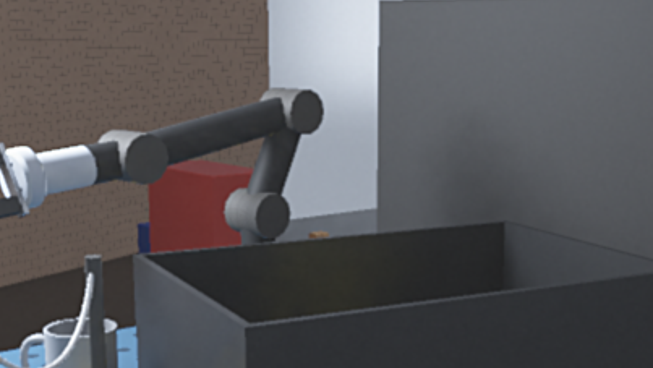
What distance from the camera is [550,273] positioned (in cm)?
154.7

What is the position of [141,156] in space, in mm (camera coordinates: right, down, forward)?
(-249, -36, 1446)

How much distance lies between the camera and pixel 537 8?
64.99 inches

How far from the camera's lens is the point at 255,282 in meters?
1.47

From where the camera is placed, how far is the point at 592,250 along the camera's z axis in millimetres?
1457

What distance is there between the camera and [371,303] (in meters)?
1.56

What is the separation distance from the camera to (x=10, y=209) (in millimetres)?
1333

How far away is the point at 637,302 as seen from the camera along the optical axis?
1.27m

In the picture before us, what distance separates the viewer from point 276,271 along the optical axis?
148.3cm

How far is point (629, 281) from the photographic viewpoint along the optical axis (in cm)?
125.9
